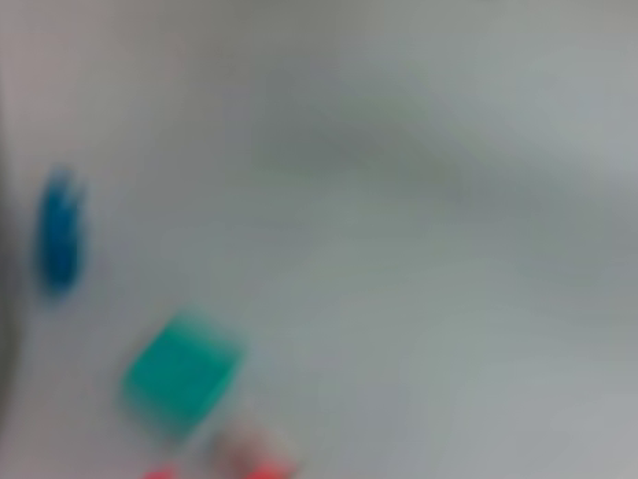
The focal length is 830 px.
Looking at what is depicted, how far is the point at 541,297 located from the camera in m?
0.405

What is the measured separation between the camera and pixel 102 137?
0.442 meters

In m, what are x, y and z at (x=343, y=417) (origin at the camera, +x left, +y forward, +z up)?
(-0.010, 0.340, -0.073)

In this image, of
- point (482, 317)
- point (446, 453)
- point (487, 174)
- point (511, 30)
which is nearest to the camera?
point (446, 453)

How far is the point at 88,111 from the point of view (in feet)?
1.490

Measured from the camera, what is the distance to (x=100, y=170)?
424 mm

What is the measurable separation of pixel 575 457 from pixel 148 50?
328mm

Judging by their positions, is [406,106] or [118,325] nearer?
[118,325]

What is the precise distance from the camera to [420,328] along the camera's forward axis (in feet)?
1.247

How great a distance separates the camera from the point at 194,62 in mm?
498

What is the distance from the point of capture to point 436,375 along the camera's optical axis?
362 mm

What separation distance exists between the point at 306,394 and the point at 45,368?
0.347 feet

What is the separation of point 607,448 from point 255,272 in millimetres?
172

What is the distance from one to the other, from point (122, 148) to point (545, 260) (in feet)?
0.736

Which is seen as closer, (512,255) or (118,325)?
(118,325)

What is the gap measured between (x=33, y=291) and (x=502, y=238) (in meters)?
0.229

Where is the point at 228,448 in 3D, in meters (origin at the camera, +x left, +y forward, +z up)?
(0.035, 0.322, -0.081)

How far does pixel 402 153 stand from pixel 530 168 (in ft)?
0.242

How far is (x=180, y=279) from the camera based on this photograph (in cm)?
38.1

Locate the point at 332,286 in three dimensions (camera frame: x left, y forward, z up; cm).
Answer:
(-0.6, 39.1, -2.2)

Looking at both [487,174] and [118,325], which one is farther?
[487,174]

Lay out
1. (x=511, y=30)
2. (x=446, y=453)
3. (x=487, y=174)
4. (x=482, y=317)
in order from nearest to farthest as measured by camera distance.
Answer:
(x=446, y=453) < (x=482, y=317) < (x=487, y=174) < (x=511, y=30)

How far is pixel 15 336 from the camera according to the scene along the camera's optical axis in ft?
1.104
